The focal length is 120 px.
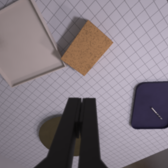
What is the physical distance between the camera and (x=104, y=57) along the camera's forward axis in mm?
321

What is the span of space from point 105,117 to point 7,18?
1.375 feet

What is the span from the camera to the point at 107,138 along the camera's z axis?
487 mm

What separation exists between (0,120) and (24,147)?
17.4 cm

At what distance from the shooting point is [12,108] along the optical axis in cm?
43.7

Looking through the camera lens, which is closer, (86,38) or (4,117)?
(86,38)

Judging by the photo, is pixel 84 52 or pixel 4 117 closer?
pixel 84 52

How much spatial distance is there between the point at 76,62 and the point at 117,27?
0.437 ft

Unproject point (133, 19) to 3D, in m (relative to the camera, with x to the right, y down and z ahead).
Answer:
(0.119, -0.156, 0.271)

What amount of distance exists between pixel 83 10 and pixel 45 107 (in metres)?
0.330

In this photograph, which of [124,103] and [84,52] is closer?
[84,52]

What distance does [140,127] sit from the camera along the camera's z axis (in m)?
0.439

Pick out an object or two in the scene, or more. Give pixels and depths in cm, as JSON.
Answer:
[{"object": "box", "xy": [86, 48], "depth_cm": 27.0}, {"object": "tray", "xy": [21, 43], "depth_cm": 31.6}]

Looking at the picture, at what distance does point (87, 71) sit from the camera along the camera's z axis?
0.299m

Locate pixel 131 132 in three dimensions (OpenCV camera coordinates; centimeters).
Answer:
(18.9, 19.3, 46.2)

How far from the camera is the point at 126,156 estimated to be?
21.28 inches

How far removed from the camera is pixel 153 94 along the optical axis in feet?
1.200

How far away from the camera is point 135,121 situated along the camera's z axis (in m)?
0.426
